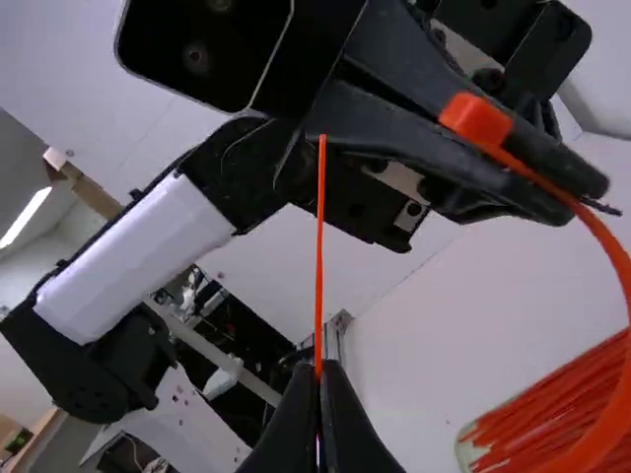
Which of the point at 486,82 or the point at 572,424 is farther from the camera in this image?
the point at 572,424

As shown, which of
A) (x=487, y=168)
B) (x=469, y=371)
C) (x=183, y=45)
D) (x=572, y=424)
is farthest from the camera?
(x=469, y=371)

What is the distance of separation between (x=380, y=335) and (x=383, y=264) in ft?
0.511

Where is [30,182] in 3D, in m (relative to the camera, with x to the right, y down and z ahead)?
(-2.640, -0.537, 3.524)

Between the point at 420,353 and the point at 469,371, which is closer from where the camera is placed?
the point at 469,371

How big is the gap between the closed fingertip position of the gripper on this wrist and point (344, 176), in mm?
74

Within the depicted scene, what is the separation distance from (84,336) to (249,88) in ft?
0.888

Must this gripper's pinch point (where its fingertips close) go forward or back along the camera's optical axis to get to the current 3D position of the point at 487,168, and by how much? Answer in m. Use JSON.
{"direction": "back", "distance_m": 0.031}

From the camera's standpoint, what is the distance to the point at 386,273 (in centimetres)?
86.7

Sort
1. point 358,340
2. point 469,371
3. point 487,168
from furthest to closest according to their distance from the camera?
point 358,340, point 469,371, point 487,168

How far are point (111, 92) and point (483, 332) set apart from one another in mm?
774

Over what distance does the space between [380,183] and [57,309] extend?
27.5 cm

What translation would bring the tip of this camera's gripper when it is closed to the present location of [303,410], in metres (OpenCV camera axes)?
(-0.003, -0.005, -0.027)

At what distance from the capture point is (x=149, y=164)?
30.06 inches

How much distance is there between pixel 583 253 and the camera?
566 millimetres

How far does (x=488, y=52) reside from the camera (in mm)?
123

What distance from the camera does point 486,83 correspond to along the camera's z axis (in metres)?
0.114

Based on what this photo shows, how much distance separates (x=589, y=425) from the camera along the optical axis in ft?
1.337

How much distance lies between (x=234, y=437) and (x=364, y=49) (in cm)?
43.1

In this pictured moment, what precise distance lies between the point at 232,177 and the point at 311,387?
0.550 feet

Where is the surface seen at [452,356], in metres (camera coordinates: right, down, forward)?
(0.217, 0.185, 0.619)

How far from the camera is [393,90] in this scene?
9.4 centimetres

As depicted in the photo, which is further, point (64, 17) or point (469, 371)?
point (64, 17)

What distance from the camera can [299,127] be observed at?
133 mm

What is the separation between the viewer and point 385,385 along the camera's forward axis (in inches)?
27.02

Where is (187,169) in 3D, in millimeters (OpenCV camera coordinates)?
(-76, -42, 228)

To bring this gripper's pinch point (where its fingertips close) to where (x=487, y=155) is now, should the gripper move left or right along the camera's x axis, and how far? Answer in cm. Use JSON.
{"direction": "right", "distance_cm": 2.8}
